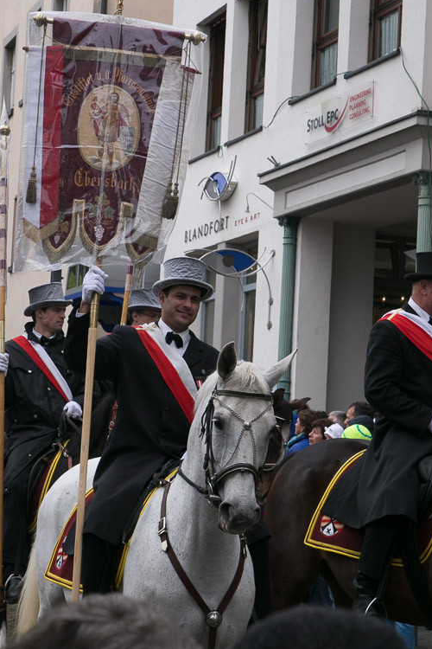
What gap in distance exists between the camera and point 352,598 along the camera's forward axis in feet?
26.2

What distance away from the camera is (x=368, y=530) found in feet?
24.3

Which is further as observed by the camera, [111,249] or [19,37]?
[19,37]

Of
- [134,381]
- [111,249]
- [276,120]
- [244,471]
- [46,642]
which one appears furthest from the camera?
[276,120]

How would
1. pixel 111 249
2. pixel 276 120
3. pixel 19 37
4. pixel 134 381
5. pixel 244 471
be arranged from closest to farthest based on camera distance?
pixel 244 471, pixel 134 381, pixel 111 249, pixel 276 120, pixel 19 37

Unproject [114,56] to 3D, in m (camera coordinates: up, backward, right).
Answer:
(1.75, -8.34, -0.66)

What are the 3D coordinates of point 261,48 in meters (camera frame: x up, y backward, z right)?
(4.18, -19.41, 0.69)

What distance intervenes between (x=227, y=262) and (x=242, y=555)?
1175cm

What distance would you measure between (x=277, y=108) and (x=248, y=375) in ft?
40.5

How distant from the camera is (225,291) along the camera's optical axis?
771 inches

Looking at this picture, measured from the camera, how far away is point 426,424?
739 centimetres

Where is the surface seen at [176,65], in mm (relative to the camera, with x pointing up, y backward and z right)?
(1739, -8586, -264)

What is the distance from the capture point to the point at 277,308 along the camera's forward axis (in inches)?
696

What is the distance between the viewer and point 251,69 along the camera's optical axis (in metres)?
19.7

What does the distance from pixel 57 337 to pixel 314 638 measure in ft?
28.1

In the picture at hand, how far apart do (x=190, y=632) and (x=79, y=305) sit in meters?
2.18

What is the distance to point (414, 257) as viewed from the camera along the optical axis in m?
8.71

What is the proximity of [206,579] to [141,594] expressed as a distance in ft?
1.16

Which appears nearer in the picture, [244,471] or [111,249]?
[244,471]

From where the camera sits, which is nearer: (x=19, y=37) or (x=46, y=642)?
(x=46, y=642)

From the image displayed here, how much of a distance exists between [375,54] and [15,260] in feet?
29.6

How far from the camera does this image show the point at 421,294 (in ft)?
25.8

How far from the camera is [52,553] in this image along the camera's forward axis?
25.3ft
